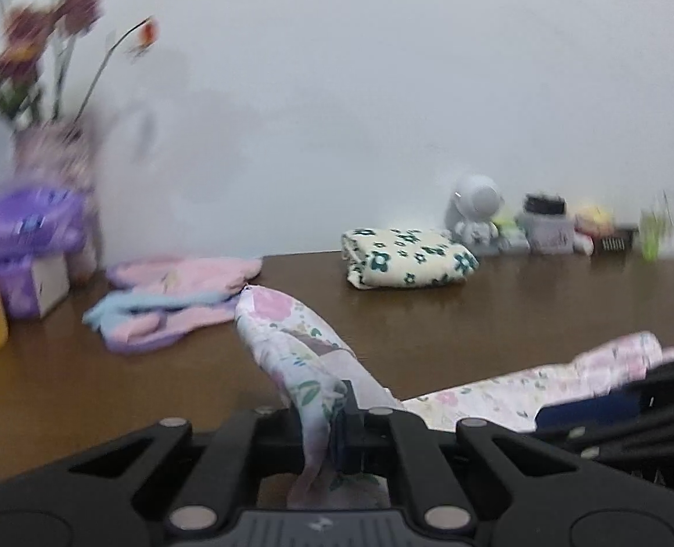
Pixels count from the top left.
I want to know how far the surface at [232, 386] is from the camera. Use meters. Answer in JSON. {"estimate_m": 0.31}
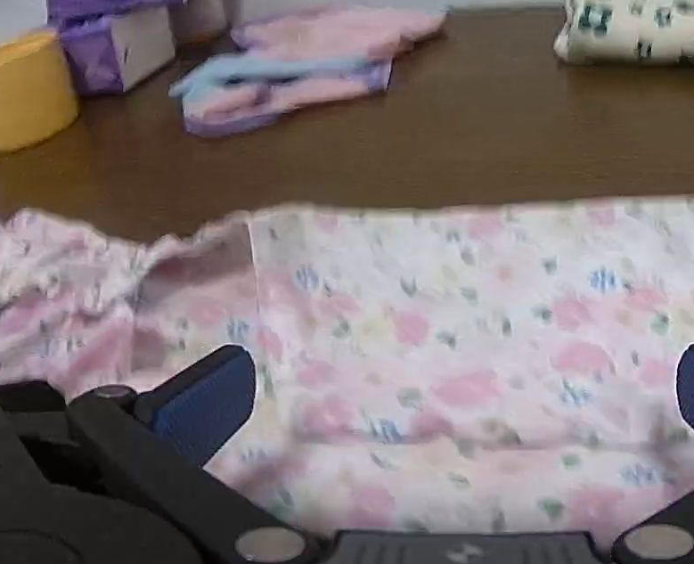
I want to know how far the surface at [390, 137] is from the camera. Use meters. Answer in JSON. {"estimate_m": 0.41}
